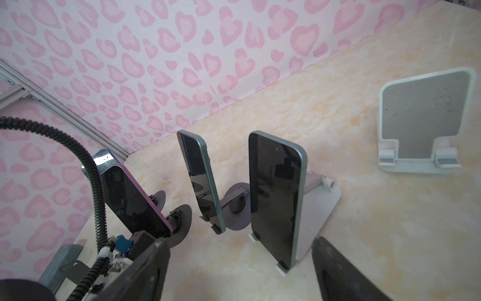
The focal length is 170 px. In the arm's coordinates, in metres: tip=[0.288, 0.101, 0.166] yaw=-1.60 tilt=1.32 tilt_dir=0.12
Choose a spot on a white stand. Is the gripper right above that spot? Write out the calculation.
White stand: at (425, 102)
Spot straight below the gripper: (310, 292)
Gap right in the image ~ 0.175 m
Gap up in the image ~ 0.120 m
Image right, in the arm's axes = (cos(yaw), sin(yaw)) = (cos(-1.60), sin(-1.60)) = (-0.029, -1.000)
Image up, in the arm's axes = (-sin(yaw), cos(yaw)) = (1.000, -0.029)
Move = gap right * image right + gap up * image up = 0.175 * (-0.029, -1.000) + 0.120 * (1.000, -0.029) = (0.115, -0.178) m
Goal = tip + move = (0.288, 0.101) + (0.115, -0.178) = (0.403, -0.077) m
Distance to move = sqrt(0.115**2 + (-0.178)**2) = 0.212 m
Lined up (within 0.02 m)? 0.212 >= 0.02, so no
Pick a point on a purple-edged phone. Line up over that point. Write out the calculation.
Purple-edged phone: at (126, 198)
Spot straight below the gripper: (310, 292)
Gap right in the image ~ -0.235 m
Gap up in the image ~ 0.122 m
Image right, in the arm's axes = (cos(yaw), sin(yaw)) = (cos(-1.60), sin(-1.60)) = (-0.029, -1.000)
Image up, in the arm's axes = (-sin(yaw), cos(yaw)) = (1.000, -0.029)
Move = gap right * image right + gap up * image up = -0.235 * (-0.029, -1.000) + 0.122 * (1.000, -0.029) = (0.129, 0.231) m
Goal = tip + move = (0.288, 0.101) + (0.129, 0.231) = (0.417, 0.332) m
Distance to move = sqrt(0.129**2 + 0.231**2) = 0.265 m
Already lined up (within 0.02 m)? 0.265 >= 0.02, so no
